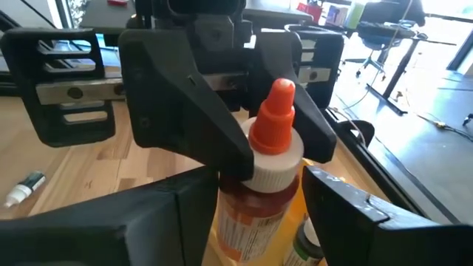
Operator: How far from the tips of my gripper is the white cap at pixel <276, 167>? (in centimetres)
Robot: 3.0 cm
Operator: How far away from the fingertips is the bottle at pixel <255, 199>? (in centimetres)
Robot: 2.1 cm
